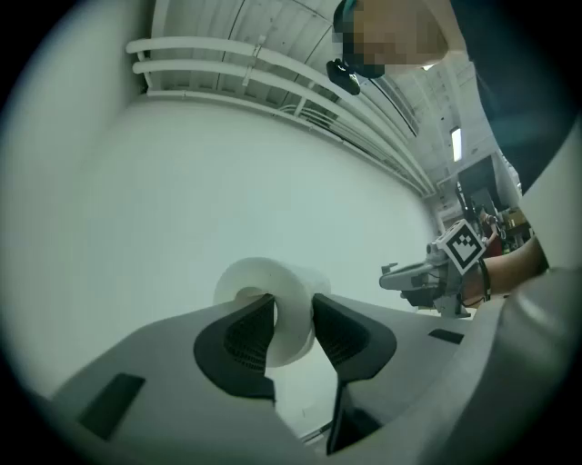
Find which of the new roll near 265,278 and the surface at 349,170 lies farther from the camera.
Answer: The surface at 349,170
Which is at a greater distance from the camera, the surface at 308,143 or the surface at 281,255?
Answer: The surface at 308,143
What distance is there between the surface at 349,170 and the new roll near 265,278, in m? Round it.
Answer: 1.55 meters
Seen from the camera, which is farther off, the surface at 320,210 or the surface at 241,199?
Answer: The surface at 320,210
